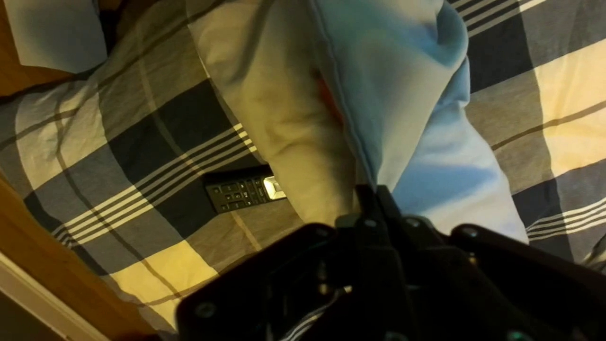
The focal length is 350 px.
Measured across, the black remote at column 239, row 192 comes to 4.9 cm.
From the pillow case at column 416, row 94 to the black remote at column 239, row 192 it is 28.9 cm.
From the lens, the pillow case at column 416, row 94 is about 17.8 cm away.
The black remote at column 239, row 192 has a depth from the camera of 42.3 cm.
